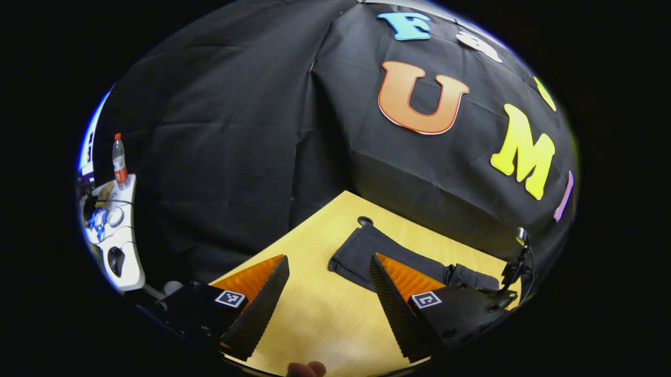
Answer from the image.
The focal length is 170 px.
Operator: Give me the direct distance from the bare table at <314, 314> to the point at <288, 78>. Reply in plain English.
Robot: roughly 82.3cm
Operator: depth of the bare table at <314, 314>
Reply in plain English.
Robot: Its depth is about 21.3cm.
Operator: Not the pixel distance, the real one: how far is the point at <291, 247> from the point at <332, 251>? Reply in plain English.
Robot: Looks like 9.3cm.
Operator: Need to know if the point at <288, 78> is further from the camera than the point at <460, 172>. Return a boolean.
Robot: true
